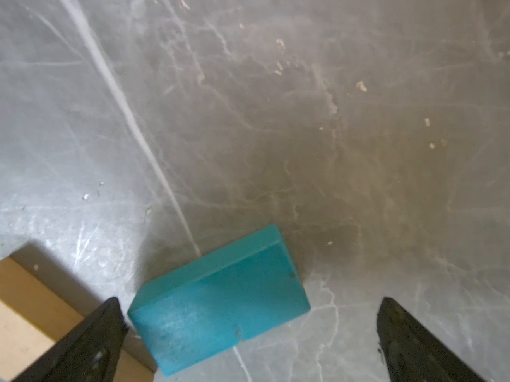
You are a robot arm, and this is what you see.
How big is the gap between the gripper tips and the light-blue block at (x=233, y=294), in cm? 0.9
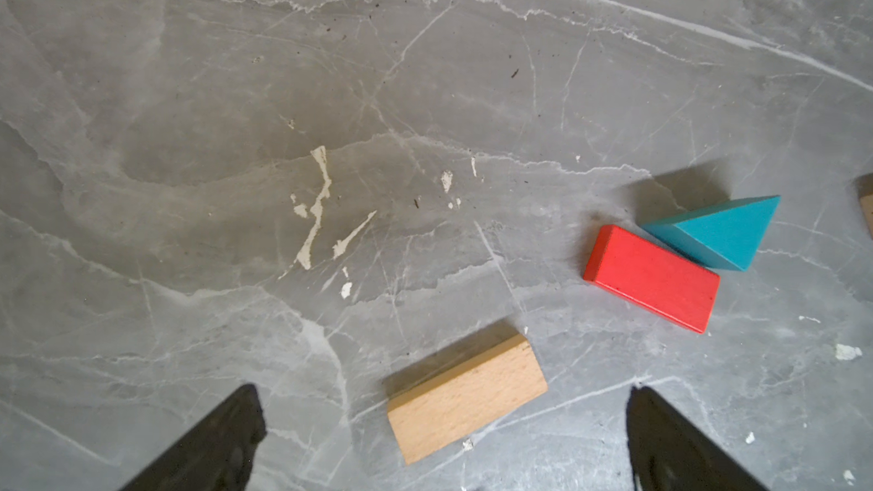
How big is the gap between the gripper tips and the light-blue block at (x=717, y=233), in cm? 15.6
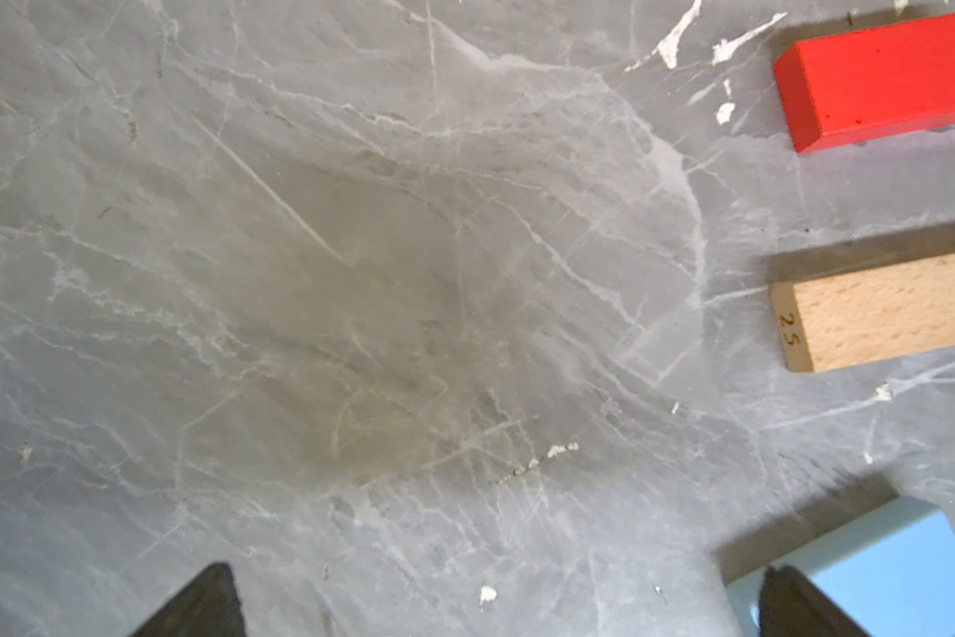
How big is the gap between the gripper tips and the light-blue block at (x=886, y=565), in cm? 11.9
